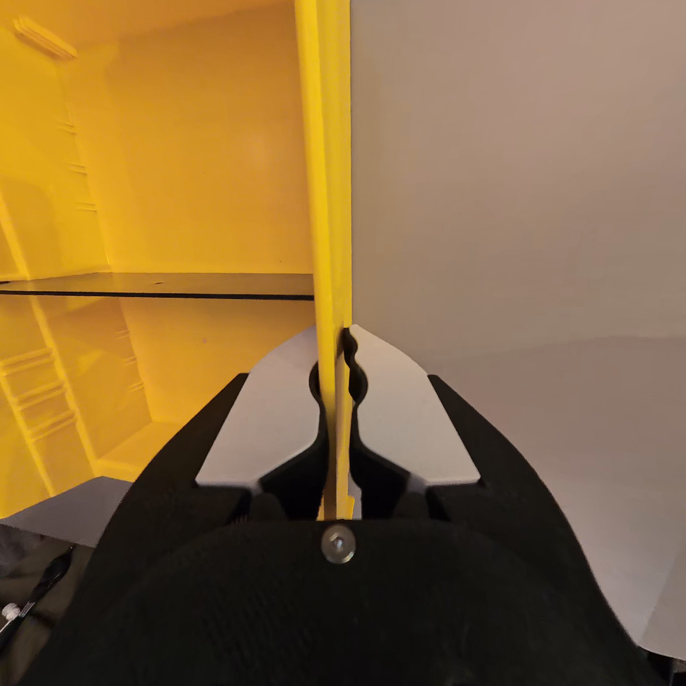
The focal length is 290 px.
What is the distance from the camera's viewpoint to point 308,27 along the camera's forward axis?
0.070 m

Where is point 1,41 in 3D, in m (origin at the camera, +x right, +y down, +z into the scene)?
(-0.179, -0.158, 0.151)

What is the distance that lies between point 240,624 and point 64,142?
0.876 feet

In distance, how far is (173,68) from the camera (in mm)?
160

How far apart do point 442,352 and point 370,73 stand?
154 millimetres

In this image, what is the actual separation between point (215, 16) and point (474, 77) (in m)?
0.135

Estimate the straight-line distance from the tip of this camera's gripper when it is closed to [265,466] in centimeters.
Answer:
8.8

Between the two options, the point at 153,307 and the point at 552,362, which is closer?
the point at 552,362

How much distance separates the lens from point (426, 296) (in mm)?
173

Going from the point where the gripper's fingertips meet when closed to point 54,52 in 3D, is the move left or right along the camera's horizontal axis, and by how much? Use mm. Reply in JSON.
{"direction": "left", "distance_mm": 164}

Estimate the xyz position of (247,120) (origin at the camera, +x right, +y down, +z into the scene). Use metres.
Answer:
(-0.053, -0.124, 0.161)

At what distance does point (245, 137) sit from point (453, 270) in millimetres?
141

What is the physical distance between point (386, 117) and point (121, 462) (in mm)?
281

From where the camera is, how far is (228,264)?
0.621 ft

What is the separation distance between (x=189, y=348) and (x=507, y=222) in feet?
0.726

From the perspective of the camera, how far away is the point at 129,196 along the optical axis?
18.9 cm

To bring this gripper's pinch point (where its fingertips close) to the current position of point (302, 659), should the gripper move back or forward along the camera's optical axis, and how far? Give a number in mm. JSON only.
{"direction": "back", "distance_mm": 107}

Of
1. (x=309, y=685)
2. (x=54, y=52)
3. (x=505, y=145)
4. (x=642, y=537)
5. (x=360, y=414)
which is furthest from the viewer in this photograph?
(x=642, y=537)

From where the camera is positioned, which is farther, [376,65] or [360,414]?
[376,65]

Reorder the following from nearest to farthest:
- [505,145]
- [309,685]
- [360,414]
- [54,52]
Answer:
[309,685] → [360,414] → [505,145] → [54,52]

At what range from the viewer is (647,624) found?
0.212 m

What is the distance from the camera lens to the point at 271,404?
0.277 feet

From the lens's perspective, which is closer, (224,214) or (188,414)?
(224,214)

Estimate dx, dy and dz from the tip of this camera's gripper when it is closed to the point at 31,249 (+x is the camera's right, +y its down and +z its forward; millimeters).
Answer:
(-184, -49, 26)

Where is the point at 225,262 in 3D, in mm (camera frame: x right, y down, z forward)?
(-77, -53, 189)

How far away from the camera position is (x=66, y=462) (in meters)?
0.199

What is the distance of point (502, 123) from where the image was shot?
0.139 metres
